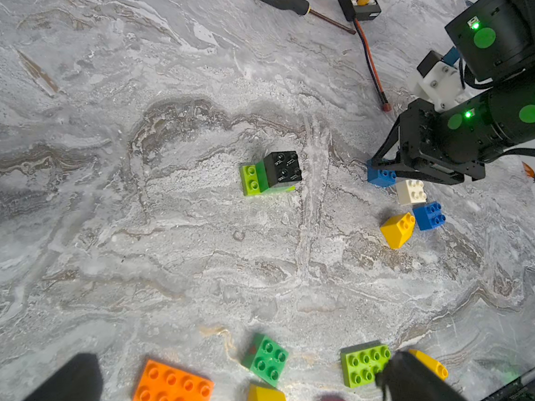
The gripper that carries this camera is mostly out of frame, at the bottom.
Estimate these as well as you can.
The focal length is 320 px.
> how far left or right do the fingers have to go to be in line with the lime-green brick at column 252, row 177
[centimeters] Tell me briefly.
About 0.9 centimeters to the right.
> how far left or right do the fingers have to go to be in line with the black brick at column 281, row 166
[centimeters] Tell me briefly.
About 3.9 centimeters to the right.
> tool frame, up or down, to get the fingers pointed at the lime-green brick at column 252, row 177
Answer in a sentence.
The gripper should go down.
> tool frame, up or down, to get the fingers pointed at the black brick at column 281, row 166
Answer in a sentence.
Shift down.
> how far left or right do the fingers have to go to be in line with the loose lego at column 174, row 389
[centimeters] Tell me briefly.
About 6.0 centimeters to the left.
